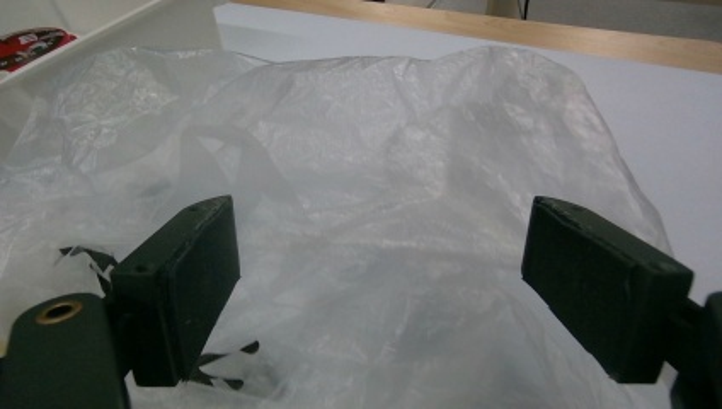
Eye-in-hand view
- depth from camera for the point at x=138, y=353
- roughly 6.7 centimetres
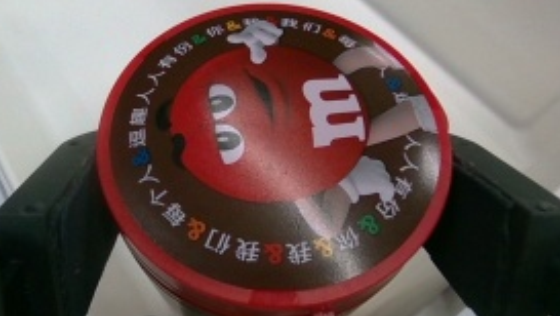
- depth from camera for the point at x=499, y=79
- roughly 20.9 centimetres
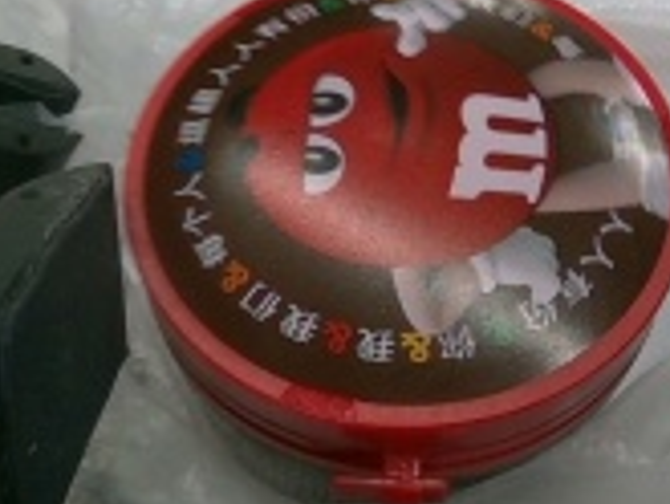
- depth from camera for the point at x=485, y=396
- roughly 9.0 centimetres
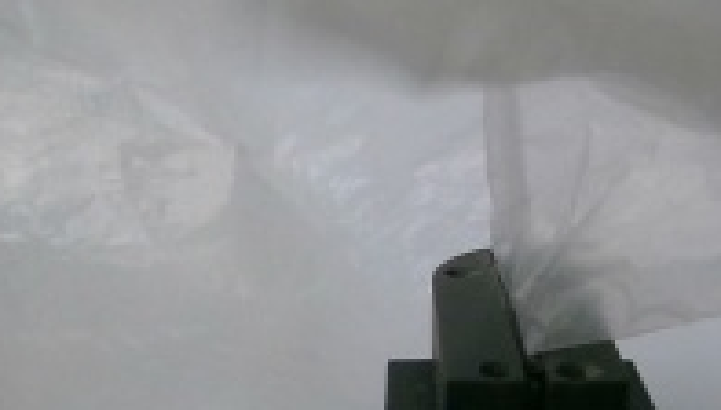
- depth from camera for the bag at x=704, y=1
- roughly 18.5 centimetres
